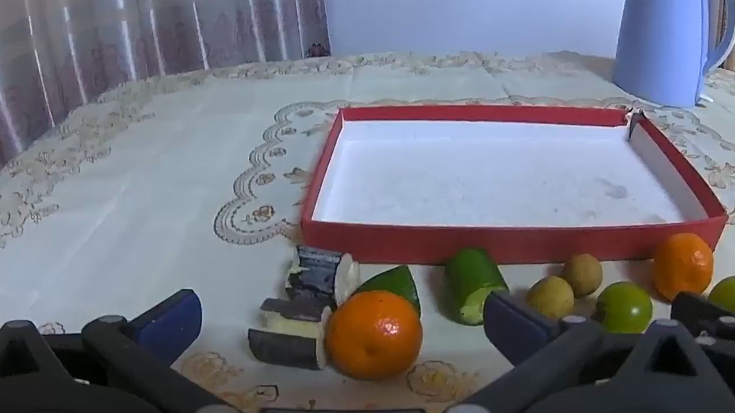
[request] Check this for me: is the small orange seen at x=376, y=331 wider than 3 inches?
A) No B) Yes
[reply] A)
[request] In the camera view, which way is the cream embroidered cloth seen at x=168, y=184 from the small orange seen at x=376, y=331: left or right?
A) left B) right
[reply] A)
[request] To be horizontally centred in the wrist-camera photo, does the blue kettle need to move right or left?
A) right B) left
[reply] B)
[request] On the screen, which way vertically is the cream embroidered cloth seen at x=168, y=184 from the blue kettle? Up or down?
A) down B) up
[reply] A)
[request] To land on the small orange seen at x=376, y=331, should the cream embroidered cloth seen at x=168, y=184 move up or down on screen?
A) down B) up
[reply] A)
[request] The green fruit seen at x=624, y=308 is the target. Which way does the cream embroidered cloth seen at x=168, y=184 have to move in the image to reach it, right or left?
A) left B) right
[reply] B)
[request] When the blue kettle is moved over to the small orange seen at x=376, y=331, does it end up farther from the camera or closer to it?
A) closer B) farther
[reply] A)
